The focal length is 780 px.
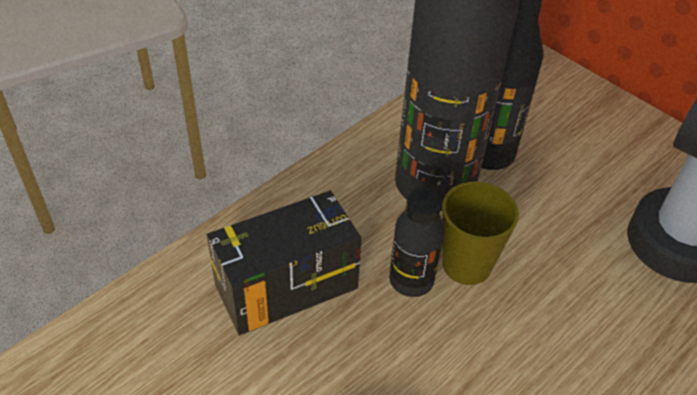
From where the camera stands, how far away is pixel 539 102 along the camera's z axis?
36.51 inches

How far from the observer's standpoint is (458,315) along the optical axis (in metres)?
0.725

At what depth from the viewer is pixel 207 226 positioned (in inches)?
30.93

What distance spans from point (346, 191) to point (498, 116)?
0.175m

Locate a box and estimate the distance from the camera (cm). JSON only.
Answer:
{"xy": [285, 261], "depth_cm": 66.1}

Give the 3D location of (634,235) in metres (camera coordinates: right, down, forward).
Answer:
(0.282, 0.037, 0.772)

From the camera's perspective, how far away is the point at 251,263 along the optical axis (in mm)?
658

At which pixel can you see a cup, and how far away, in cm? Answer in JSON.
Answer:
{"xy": [479, 219], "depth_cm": 75.0}

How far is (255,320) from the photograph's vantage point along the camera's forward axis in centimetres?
69.5

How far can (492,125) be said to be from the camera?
0.804 metres

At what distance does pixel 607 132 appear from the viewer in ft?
2.942

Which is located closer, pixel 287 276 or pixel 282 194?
pixel 287 276

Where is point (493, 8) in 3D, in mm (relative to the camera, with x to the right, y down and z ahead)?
(118, -153, 634)

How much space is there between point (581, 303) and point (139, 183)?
1389 millimetres

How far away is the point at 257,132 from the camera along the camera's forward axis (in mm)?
2041

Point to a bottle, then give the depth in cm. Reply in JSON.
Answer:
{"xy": [416, 244], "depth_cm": 67.8}

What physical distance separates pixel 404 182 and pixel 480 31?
21.0cm

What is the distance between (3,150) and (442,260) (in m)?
1.568

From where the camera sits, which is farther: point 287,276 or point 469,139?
point 469,139
